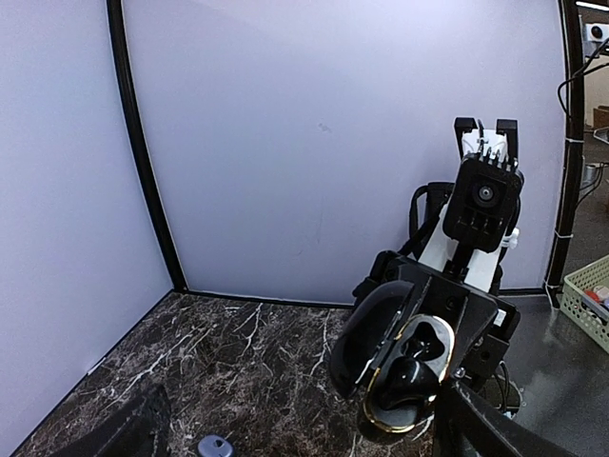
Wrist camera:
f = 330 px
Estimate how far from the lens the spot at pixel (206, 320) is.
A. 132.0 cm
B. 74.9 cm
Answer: B. 74.9 cm
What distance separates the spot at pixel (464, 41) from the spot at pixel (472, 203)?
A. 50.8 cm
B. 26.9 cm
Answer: A. 50.8 cm
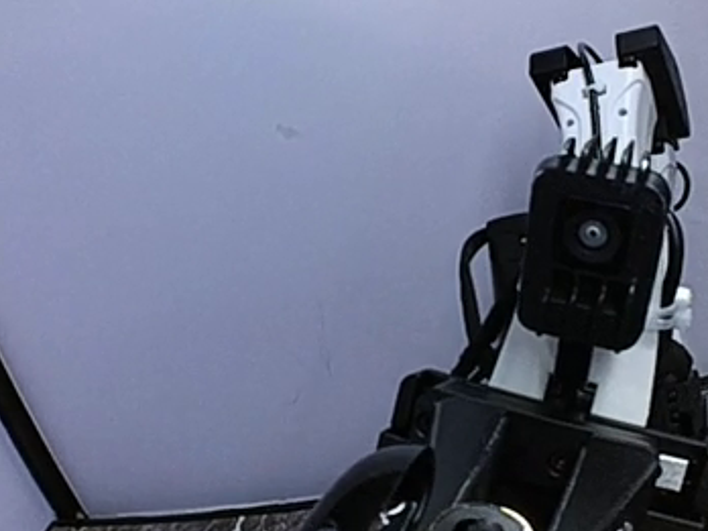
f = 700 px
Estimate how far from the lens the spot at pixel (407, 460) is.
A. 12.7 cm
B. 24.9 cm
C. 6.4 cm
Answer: A. 12.7 cm
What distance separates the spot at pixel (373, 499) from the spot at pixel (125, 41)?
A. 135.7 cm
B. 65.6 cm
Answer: B. 65.6 cm
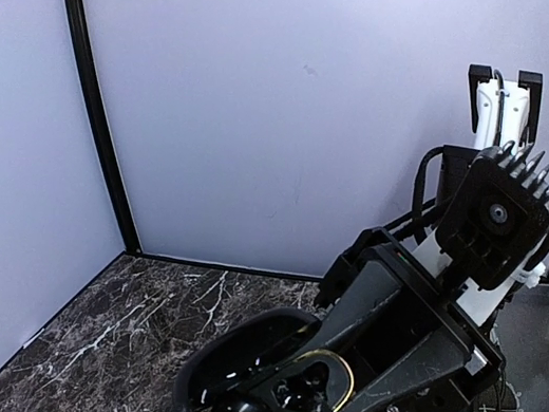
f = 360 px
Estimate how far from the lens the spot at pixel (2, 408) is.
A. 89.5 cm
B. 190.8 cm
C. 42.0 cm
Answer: C. 42.0 cm
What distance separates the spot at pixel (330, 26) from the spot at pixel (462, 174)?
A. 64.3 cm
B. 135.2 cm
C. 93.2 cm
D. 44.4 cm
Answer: D. 44.4 cm
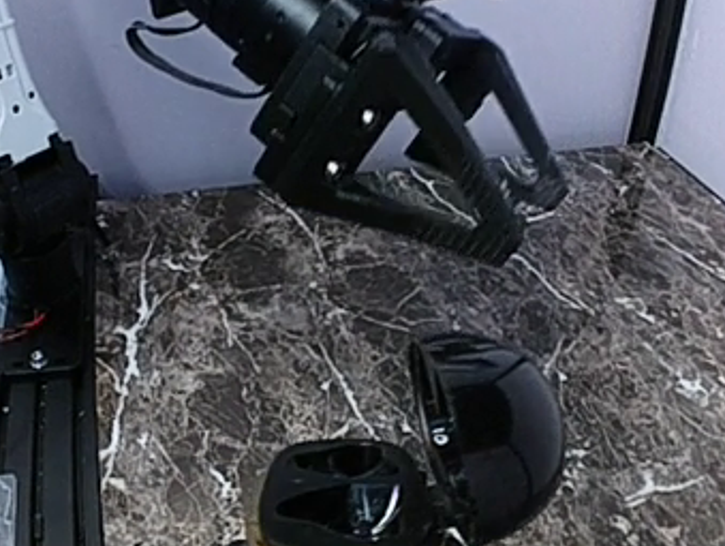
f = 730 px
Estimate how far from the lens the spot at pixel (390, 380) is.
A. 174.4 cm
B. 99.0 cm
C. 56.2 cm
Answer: C. 56.2 cm
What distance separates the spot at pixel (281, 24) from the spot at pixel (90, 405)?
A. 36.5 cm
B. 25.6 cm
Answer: A. 36.5 cm
